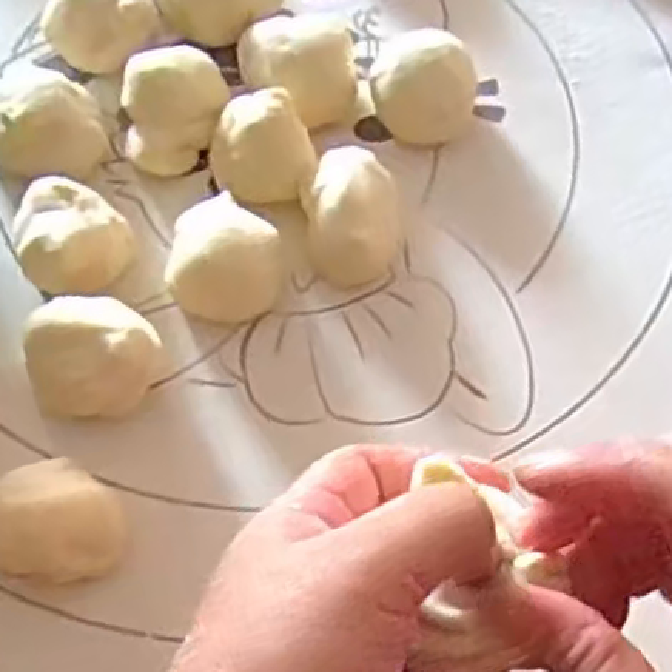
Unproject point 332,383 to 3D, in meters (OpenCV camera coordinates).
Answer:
(-0.001, 0.019, 0.403)

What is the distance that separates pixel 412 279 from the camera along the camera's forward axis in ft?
1.402

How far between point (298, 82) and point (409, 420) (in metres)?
0.152

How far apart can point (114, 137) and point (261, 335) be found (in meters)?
0.114

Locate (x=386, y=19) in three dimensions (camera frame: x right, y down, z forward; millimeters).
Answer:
(23, -141, 496)

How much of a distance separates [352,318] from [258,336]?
1.48 inches

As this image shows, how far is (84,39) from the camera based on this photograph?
461 mm

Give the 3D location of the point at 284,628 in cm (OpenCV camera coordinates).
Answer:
(-1.1, 6.0, 20.9)

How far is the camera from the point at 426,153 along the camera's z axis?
45.6 cm

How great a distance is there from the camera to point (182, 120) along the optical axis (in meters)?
0.445

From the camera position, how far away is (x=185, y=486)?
1.248 ft

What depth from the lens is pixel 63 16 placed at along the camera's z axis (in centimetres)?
45.9

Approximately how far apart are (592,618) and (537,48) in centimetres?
31.6

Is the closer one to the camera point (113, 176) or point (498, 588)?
point (498, 588)

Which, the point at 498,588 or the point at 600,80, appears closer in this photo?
the point at 498,588

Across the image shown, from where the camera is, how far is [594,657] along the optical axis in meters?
0.235

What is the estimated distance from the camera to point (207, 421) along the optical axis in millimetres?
393

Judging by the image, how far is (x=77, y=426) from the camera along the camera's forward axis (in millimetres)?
391

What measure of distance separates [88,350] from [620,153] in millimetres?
240

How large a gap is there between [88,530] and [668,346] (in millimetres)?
231
